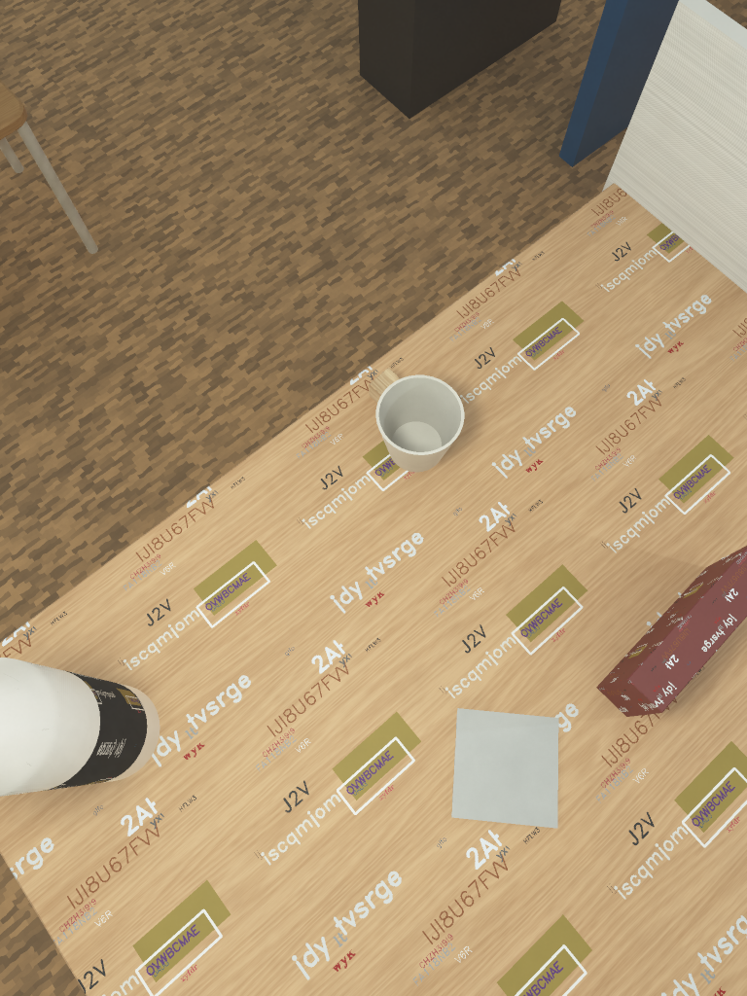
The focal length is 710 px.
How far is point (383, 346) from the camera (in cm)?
188.3
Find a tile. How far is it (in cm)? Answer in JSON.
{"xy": [506, 768], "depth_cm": 66.8}
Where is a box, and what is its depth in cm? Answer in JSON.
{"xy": [681, 640], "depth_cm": 61.7}
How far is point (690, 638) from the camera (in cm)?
61.7
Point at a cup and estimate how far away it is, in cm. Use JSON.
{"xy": [419, 420], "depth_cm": 78.2}
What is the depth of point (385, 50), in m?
2.012
